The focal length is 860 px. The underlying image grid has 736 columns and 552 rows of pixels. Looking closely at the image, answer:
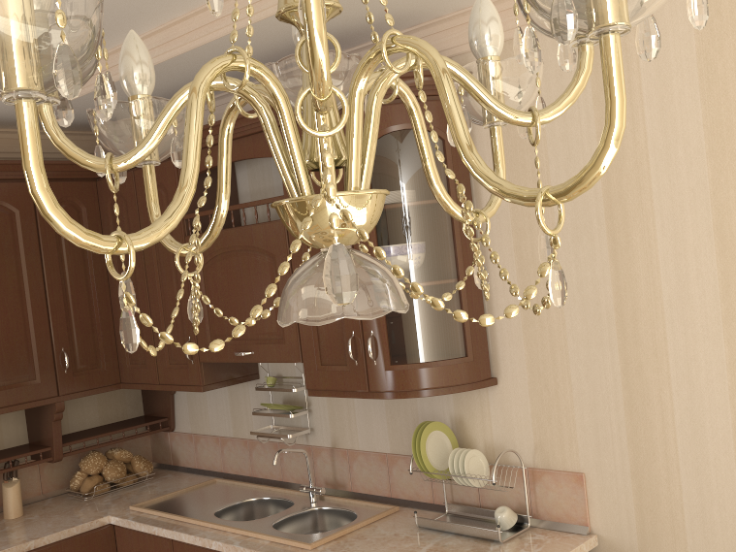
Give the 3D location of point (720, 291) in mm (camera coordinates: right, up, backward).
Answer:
(942, -42, -2330)

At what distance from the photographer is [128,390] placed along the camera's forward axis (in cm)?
420

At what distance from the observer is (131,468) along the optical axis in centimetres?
393

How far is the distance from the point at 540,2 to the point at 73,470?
3.90 metres

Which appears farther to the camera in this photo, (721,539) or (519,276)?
(519,276)

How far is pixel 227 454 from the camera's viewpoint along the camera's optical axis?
3843 mm

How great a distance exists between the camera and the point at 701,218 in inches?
92.4

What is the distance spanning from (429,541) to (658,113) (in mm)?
1463

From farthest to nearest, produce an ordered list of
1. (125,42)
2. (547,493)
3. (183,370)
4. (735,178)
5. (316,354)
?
(183,370) > (316,354) > (547,493) > (735,178) > (125,42)

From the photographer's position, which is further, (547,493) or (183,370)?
(183,370)

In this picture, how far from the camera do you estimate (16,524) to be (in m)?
3.44

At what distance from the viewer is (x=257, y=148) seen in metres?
3.09

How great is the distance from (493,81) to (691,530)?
2.05 meters

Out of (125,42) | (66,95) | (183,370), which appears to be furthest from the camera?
(183,370)

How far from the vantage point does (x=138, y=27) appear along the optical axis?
113 inches

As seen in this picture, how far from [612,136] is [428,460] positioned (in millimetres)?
2428

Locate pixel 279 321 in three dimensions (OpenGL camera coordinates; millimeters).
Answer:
(-66, -34, -636)

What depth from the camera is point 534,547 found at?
8.45 ft

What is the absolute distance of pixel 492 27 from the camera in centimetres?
80

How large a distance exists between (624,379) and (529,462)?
0.45m

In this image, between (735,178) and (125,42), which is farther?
(735,178)

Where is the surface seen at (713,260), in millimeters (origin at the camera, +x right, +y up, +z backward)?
(926, 41, -2337)

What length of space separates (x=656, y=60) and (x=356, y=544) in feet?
5.64
